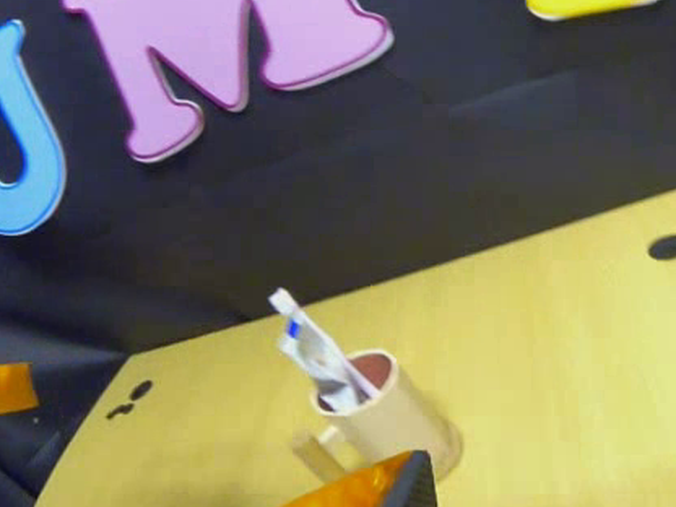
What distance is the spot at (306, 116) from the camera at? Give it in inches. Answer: ~23.7 in.
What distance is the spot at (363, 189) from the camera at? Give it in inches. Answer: ~26.0 in.
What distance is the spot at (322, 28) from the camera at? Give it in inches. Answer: ~21.1 in.
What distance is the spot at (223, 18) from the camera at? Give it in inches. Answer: ~21.2 in.
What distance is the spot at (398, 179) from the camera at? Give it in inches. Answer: ~25.3 in.
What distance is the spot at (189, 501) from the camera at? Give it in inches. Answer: ~20.8 in.
